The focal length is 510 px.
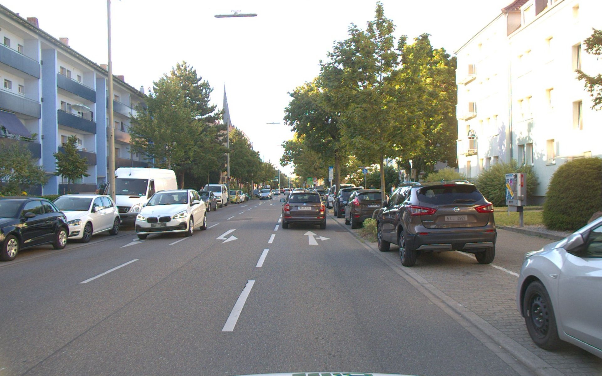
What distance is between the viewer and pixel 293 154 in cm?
7936

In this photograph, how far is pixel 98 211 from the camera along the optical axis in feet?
55.9

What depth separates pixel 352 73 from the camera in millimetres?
15838

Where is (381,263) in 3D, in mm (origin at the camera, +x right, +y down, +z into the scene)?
(1571, 1544, 10475)

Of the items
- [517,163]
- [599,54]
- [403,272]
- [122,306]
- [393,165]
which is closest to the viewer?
[122,306]

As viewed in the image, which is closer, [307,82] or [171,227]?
[171,227]

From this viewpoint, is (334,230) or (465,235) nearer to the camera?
(465,235)

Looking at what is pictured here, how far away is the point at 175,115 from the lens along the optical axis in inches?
1101

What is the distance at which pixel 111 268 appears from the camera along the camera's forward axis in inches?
395

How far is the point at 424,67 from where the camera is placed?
52.7 ft

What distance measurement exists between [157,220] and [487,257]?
10907 mm

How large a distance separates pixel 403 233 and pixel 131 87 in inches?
1997

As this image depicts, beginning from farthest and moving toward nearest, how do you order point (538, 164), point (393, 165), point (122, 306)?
1. point (393, 165)
2. point (538, 164)
3. point (122, 306)

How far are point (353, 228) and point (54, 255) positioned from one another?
1080 centimetres

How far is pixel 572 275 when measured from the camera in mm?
4372

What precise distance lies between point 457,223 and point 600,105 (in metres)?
7.18

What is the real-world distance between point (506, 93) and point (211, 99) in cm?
3701

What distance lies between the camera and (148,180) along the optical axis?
73.2ft

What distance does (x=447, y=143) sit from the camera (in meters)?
48.1

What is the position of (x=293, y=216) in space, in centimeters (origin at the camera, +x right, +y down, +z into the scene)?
(-45, 113, 1875)

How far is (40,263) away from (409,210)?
320 inches

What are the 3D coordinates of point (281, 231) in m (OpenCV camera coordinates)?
(-0.89, 1.62, 18.41)

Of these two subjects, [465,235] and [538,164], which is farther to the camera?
[538,164]
